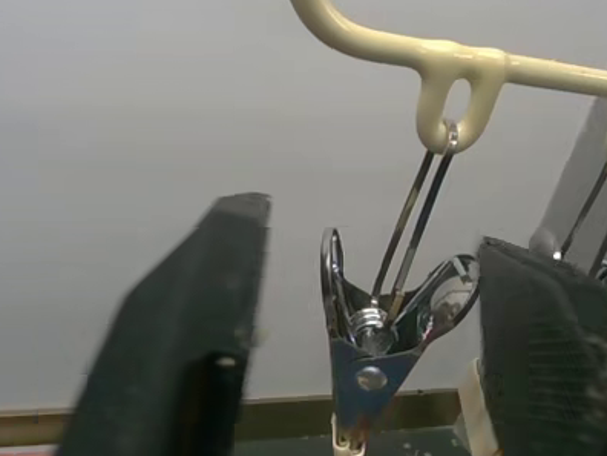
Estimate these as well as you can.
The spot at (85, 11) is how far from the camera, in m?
Approximately 0.599 m.
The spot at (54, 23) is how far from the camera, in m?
Approximately 0.597 m.
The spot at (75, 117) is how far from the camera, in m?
Approximately 0.651 m.
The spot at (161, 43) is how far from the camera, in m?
Approximately 0.631 m.
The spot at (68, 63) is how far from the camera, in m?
Approximately 0.620 m.
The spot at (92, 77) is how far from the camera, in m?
Approximately 0.633 m.
